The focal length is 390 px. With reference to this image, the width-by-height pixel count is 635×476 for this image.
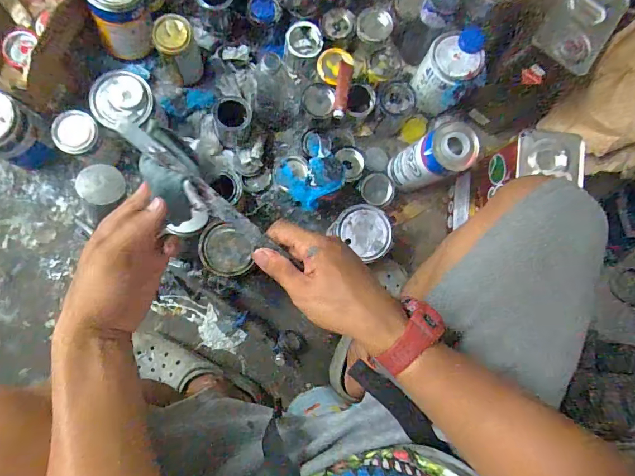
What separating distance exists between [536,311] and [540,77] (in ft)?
1.579

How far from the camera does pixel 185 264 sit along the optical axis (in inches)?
26.90

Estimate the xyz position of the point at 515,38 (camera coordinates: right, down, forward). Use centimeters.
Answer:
(33.8, -34.0, 70.9)

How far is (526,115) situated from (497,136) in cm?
6.2

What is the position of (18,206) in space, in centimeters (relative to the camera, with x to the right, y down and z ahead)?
(-59.2, -6.3, 74.7)

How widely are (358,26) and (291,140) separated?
269 millimetres

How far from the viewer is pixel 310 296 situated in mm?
352

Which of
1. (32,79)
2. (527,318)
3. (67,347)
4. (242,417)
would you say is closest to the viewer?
(67,347)

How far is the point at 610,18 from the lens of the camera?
67.4 cm

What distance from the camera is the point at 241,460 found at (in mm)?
403

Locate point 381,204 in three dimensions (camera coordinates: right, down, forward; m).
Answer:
(0.122, -0.063, 0.763)

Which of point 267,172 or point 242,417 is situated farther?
point 267,172

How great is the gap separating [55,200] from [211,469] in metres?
0.632

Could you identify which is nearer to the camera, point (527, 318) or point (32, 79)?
point (527, 318)

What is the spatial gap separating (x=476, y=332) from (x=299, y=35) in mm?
649

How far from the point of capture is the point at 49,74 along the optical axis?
2.204 feet

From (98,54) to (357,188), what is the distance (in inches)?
21.46

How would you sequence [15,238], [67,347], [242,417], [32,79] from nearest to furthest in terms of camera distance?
[67,347] → [242,417] → [32,79] → [15,238]

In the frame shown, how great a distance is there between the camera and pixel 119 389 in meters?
0.316

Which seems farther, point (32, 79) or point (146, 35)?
point (146, 35)

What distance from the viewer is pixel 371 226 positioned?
27.64 inches

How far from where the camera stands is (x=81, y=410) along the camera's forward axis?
0.968 ft

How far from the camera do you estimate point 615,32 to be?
0.680 meters
